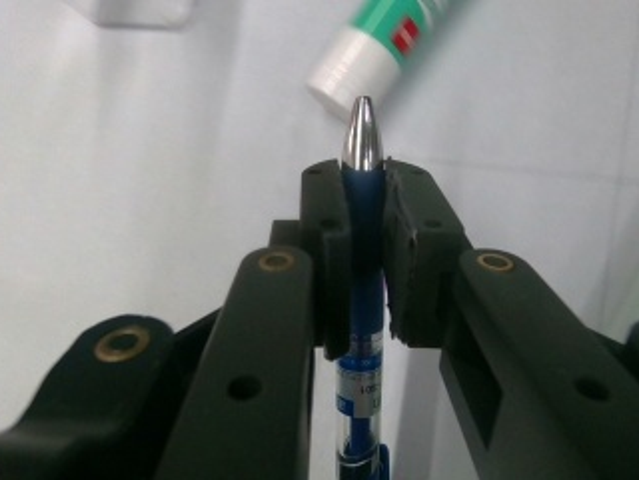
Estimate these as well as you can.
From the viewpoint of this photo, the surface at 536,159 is 15.2 cm away.
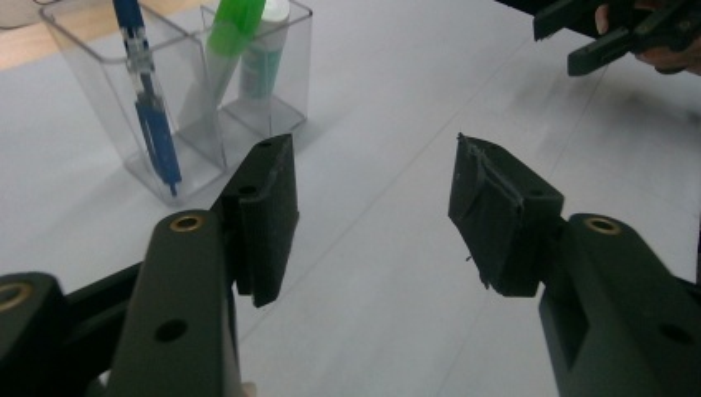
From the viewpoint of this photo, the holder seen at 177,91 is 17.6 cm away.
